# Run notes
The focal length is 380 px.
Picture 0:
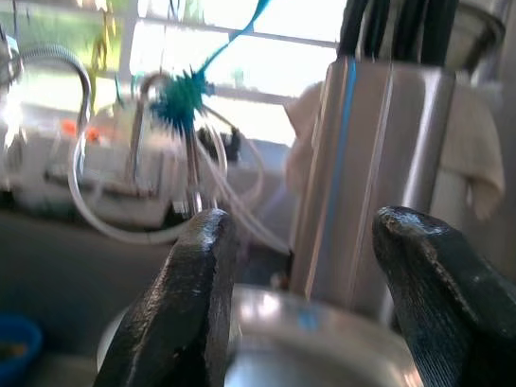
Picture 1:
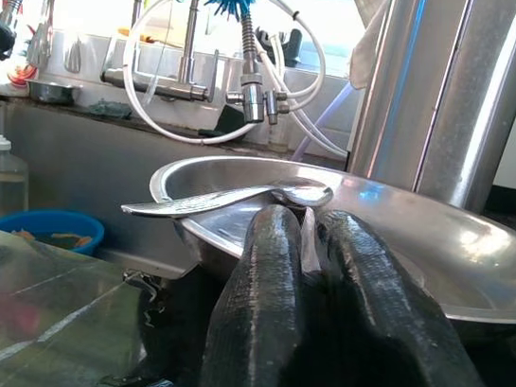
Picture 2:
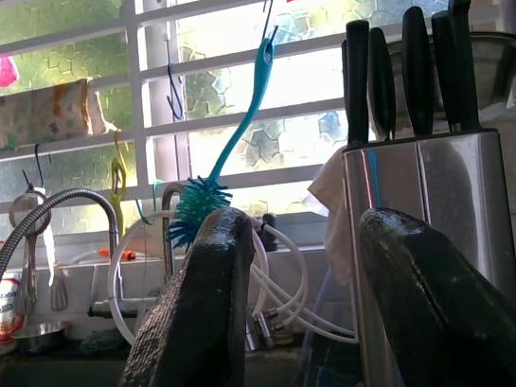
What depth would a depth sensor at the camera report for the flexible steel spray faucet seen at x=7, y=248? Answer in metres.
Roughly 0.475m.
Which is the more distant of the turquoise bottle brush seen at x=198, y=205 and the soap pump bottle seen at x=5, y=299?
The soap pump bottle.
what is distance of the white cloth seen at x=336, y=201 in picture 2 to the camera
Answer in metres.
Roughly 0.448m.
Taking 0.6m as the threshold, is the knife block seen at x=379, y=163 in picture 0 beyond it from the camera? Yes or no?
No.
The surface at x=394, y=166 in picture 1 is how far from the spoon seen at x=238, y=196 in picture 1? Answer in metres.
Roughly 0.155m.
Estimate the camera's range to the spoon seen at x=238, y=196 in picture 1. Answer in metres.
Roughly 0.186m.
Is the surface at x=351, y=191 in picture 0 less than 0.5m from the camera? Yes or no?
Yes.
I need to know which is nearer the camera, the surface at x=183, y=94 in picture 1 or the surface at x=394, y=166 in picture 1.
The surface at x=394, y=166 in picture 1.
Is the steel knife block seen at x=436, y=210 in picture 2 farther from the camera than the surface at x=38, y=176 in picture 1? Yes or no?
No.
